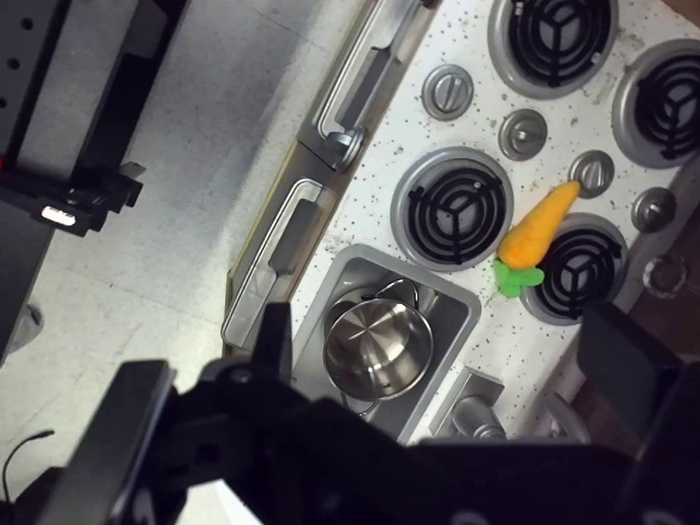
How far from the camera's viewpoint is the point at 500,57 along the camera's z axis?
532 mm

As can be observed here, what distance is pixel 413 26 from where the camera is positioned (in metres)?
0.578

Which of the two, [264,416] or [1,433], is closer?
[264,416]

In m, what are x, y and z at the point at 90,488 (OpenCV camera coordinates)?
(-0.037, 0.033, 0.077)

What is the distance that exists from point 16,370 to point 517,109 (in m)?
1.115

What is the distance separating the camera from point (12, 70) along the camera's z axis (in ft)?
1.115

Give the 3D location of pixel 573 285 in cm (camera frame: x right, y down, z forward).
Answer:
(25.7, 2.6, 61.6)

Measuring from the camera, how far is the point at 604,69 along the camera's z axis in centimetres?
56.3

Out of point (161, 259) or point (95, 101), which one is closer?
point (95, 101)

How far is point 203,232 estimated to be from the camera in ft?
3.706

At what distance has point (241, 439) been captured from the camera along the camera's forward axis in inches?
3.98

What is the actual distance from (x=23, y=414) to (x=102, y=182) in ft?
3.238

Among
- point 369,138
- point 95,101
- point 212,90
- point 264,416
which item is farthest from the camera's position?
point 212,90

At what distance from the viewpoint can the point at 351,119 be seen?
2.120 ft

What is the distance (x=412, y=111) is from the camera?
1.760ft

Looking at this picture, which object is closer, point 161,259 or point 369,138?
point 369,138

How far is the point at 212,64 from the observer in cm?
103.6

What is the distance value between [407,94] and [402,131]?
3.6cm

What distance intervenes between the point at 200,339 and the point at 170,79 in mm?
551

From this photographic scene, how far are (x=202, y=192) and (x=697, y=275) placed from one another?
87.2 centimetres

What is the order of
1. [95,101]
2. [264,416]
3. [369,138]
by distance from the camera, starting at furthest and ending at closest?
[369,138] > [95,101] > [264,416]

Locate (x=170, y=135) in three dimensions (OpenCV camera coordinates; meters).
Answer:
(-0.356, -0.251, 1.059)

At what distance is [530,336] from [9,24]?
0.580m
